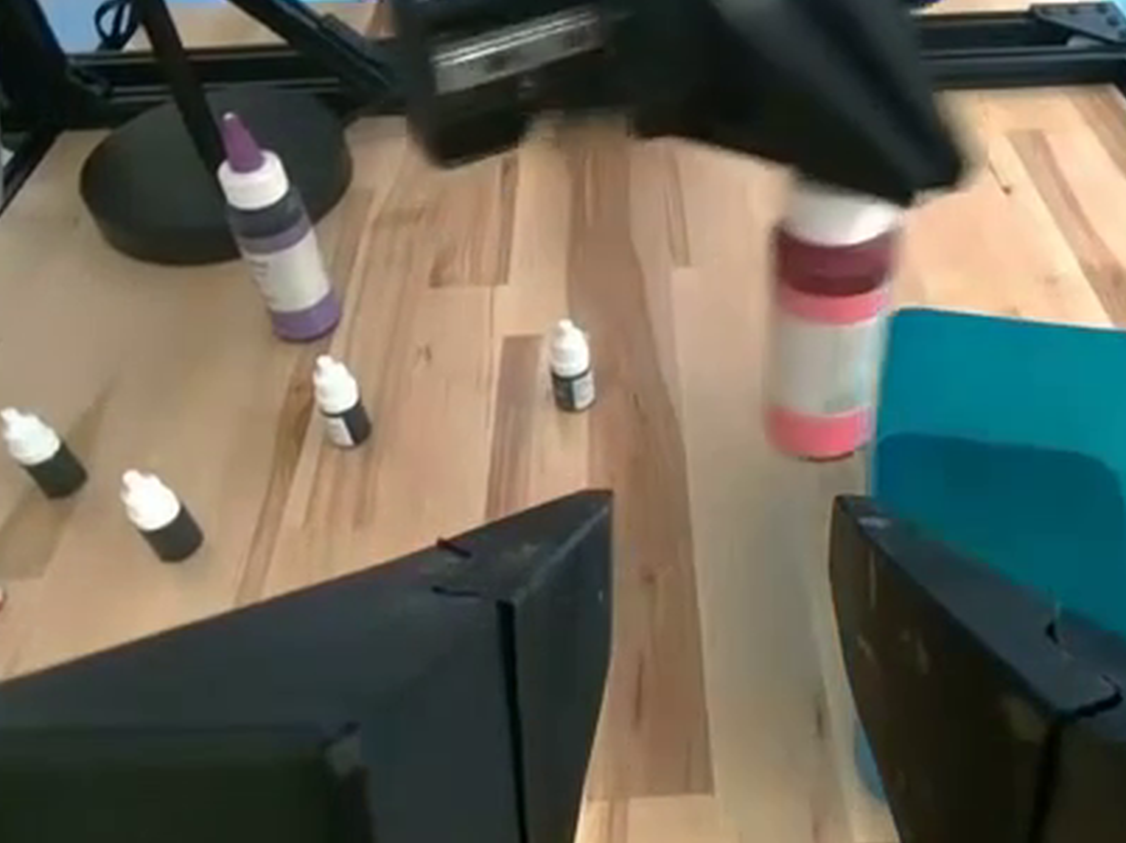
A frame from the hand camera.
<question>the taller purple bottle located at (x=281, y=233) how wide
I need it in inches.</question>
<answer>1.4in</answer>
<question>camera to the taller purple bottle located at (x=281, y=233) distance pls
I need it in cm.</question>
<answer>42.2cm</answer>
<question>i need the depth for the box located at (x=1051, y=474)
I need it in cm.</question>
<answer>39.5cm</answer>
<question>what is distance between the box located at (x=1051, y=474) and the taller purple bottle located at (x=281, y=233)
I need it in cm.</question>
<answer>36.4cm</answer>
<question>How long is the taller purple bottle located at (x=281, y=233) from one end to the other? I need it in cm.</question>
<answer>11.8cm</answer>
